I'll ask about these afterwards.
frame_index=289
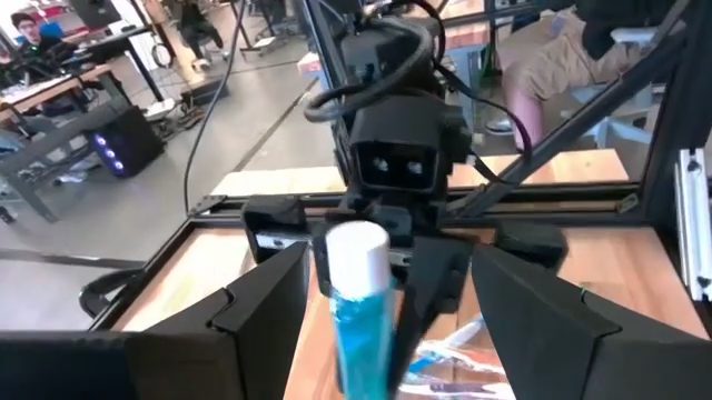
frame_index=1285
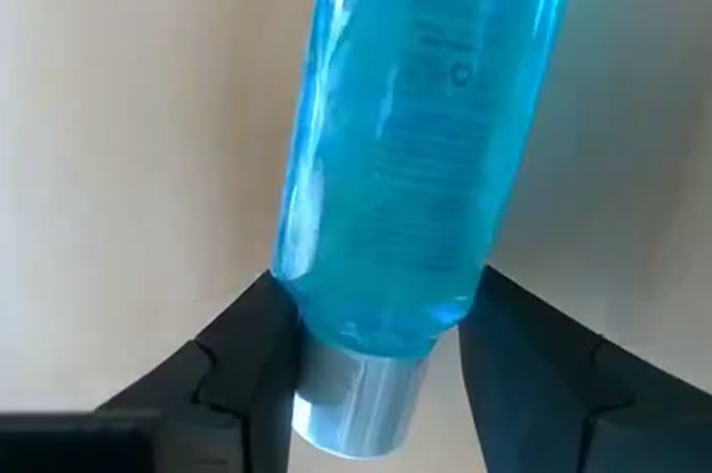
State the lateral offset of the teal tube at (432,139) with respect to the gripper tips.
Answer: 5mm to the right
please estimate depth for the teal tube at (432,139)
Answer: around 78mm
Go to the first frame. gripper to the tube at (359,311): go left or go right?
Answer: left
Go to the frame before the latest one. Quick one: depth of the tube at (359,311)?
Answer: around 134mm
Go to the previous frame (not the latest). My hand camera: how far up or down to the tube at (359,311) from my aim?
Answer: 28mm down
